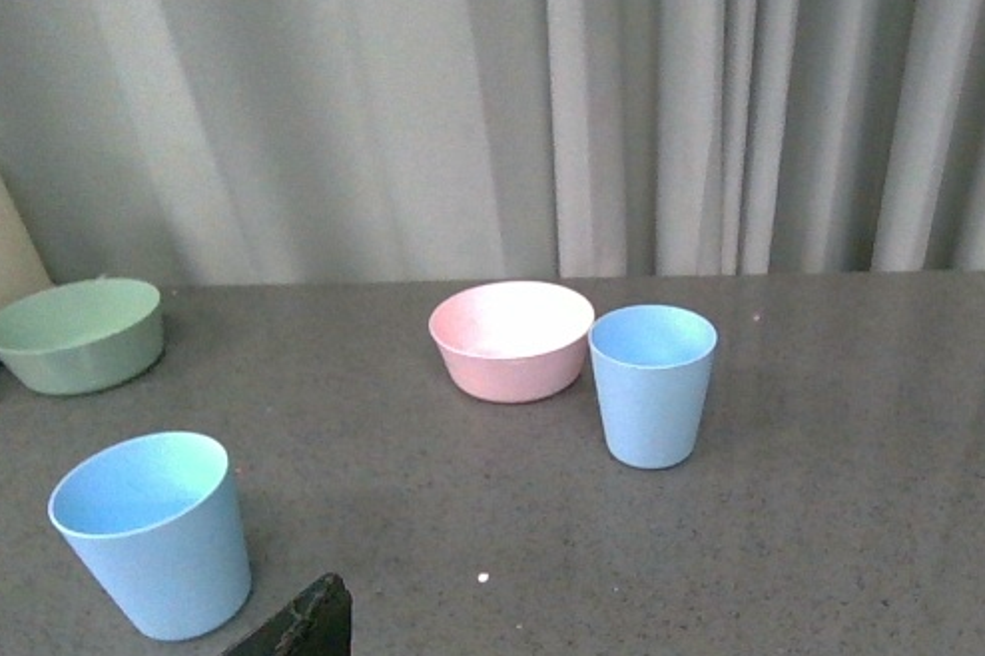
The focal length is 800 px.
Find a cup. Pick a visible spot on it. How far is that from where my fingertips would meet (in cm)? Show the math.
Where the fingertips would meet: pixel (673, 592), depth ≈ 10.0 cm
Cup: pixel (186, 569), depth ≈ 36.4 cm
Ahead = object depth − fingertip depth = 36.4 − 10.0 = 26.4 cm
Right of the fingertips ≈ -20.4 cm
Down from the fingertips ≈ 4.9 cm
Total distance = √(ahead² + right² + down²) = √(26.4² + (-20.4)² + 4.9²) = 33.7 cm
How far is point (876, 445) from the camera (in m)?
0.515
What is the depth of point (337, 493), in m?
0.480
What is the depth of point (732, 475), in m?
0.490
